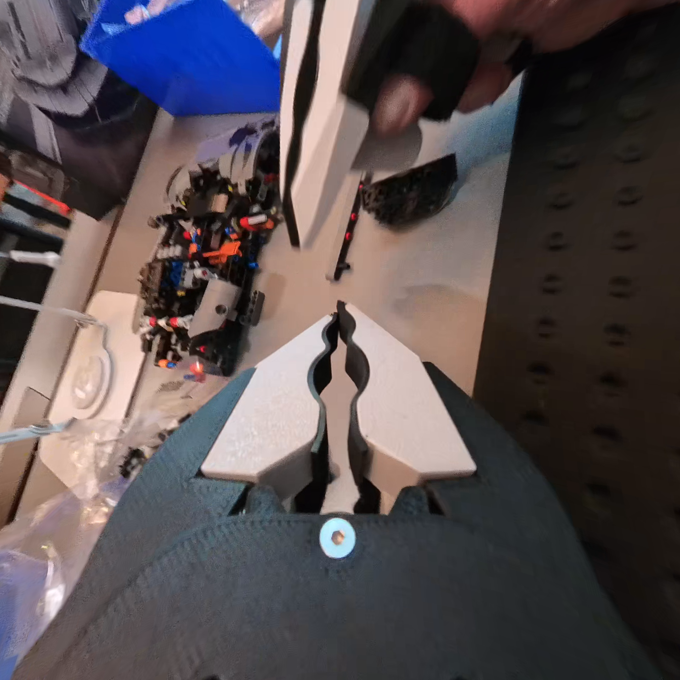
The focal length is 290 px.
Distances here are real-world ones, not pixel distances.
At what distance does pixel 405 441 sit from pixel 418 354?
113 mm

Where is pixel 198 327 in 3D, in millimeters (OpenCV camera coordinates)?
(-103, -9, 207)

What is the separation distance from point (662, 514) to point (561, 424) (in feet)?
0.130

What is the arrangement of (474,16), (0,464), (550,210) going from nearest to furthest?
1. (474,16)
2. (550,210)
3. (0,464)

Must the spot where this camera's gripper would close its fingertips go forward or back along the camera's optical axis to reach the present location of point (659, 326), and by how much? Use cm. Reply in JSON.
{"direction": "back", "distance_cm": 3.7}

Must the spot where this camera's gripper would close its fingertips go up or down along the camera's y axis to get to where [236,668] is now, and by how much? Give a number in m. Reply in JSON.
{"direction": "down", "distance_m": 0.058}

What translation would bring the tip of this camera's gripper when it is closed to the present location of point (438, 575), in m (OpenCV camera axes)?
(0.015, 0.053, -0.107)

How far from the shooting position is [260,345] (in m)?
0.239

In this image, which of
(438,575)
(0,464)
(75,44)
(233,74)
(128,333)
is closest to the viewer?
(438,575)

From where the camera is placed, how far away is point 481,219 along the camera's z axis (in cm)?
17.7

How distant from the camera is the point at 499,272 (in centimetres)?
15.1

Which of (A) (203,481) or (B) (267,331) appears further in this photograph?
(B) (267,331)

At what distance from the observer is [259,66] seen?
24.1cm

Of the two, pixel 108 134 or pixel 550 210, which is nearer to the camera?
pixel 550 210

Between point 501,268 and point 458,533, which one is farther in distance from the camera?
point 501,268

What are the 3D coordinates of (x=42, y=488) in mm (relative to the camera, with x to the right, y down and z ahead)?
(-362, 181, 347)

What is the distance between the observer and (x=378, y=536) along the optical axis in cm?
4.9

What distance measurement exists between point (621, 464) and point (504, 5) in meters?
0.176

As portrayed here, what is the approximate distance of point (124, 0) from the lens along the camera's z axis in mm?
336

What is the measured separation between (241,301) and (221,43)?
20.9 cm

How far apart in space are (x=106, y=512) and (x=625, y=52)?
1.431 feet

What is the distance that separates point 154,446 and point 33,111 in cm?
42.4

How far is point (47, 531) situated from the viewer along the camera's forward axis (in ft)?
0.742

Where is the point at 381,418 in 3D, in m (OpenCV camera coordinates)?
(0.011, 0.021, 0.076)

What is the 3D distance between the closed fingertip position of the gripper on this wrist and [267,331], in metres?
0.106

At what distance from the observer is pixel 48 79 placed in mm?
343

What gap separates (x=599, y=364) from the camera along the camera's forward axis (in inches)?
4.74
